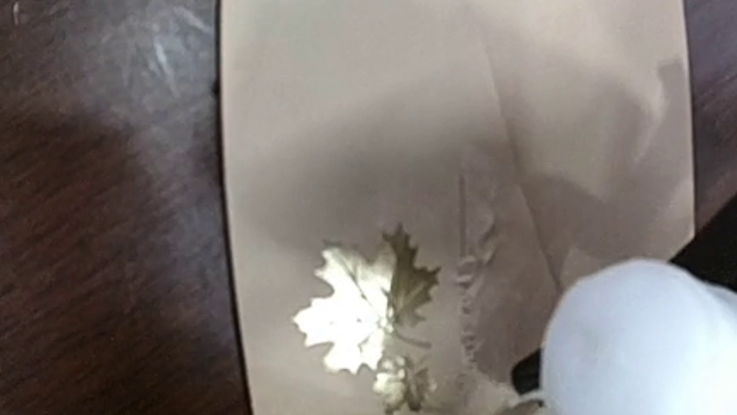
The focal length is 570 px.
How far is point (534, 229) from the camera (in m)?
0.107
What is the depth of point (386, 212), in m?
0.090
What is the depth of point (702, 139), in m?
0.141
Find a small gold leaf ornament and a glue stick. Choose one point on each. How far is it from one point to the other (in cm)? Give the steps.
Small gold leaf ornament: at (377, 296), depth ~ 8.9 cm
Glue stick: at (666, 371), depth ~ 4.8 cm
Difference in the image plane ~ 3.2 cm
Depth difference = 8.9 - 4.8 = 4.1 cm
Total distance = sqrt(difference in the image plane**2 + depth difference**2) = sqrt(3.2**2 + 4.1**2) = 5.2 cm
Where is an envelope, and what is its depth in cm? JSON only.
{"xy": [458, 98], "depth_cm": 9.7}
